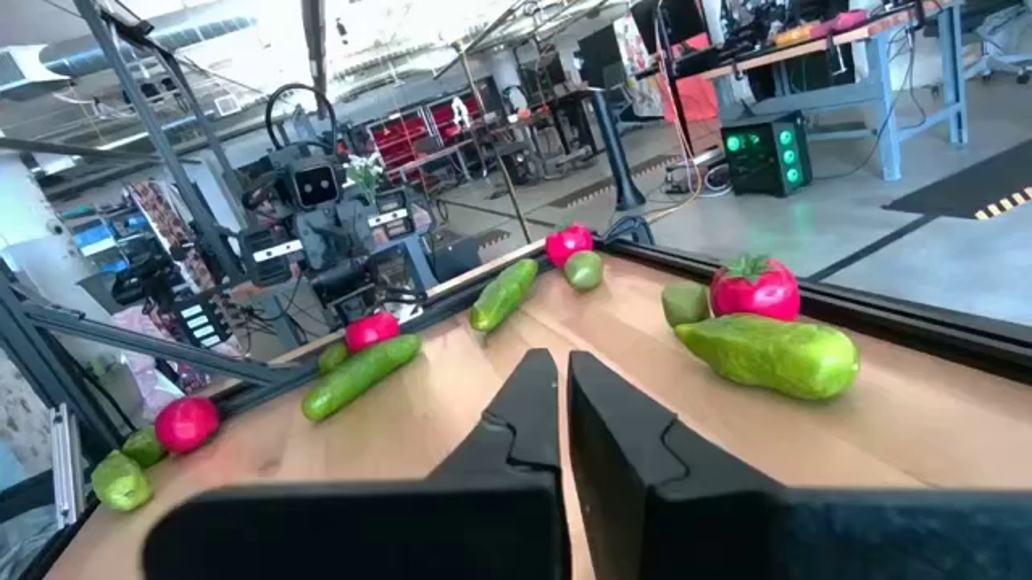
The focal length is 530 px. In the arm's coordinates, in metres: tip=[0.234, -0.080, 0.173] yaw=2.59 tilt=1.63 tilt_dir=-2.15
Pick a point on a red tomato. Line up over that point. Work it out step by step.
Red tomato: pixel (753, 287)
Spot straight below the gripper: below the image
Offset right in the image ≈ 0.143 m
Offset up in the image ≈ 0.286 m
Image right, in the arm's axes = (cos(yaw), sin(yaw)) = (cos(2.59), sin(2.59)) = (-0.852, 0.524)
Image up, in the arm's axes = (-sin(yaw), cos(yaw)) = (-0.524, -0.852)
Move = offset right · image right + offset up · image up = 0.143 · (-0.852, 0.524) + 0.286 · (-0.524, -0.852) = (-0.272, -0.169) m
Target = tip + move = (0.234, -0.080) + (-0.272, -0.169) = (-0.038, -0.249) m
Distance to move = √((-0.272)² + (-0.169)²) = 0.320 m
Already lined up (within 0.02 m)? 0.320 ≥ 0.02, so no
